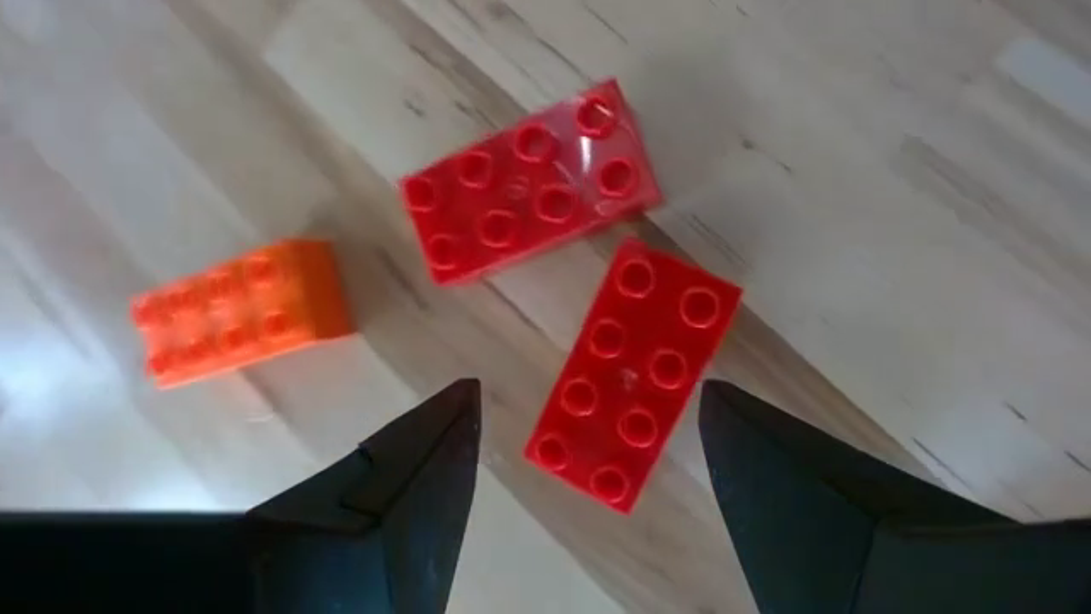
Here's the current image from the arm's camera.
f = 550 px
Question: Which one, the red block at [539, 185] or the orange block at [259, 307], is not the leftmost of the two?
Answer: the red block

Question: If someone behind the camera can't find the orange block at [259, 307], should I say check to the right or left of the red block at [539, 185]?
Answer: left

